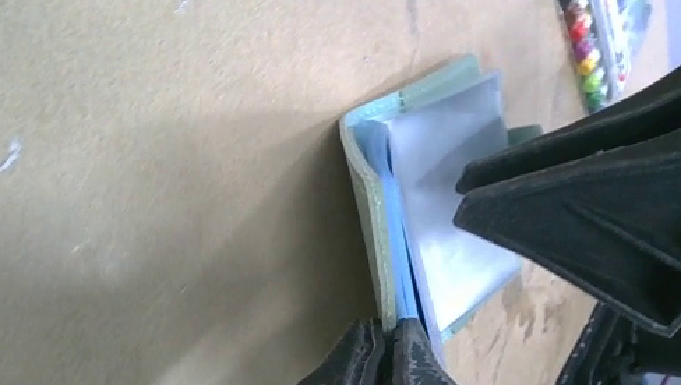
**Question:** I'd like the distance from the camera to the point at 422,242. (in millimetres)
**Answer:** 217

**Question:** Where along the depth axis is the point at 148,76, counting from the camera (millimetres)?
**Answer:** 148

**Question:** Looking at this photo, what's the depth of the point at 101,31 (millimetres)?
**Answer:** 140

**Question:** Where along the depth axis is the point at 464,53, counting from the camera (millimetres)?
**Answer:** 258

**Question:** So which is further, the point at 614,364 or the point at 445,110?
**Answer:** point at 614,364

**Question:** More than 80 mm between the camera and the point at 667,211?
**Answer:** Yes.

